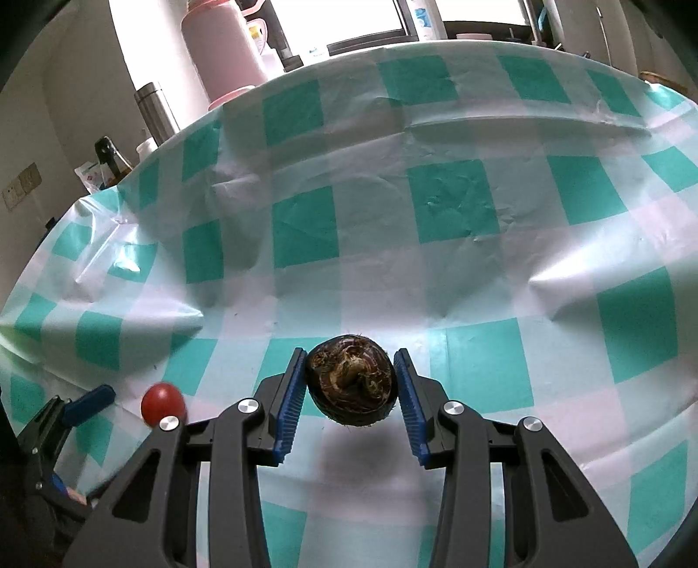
The camera is separated from the surface at (377, 174) by 18.8 cm.
The distance from the camera to the surface at (149, 327) is 19.9 cm.
Seen from the camera, the surface at (410, 118) lies at a depth of 17.5 cm.
Depth comparison of the surface at (316, 130) and the surface at (529, 231): the farther is the surface at (316, 130).
Along the camera's viewing axis, the surface at (344, 307) is 18.3 cm out.
The surface at (490, 157) lies at roughly 16.3 cm from the camera.
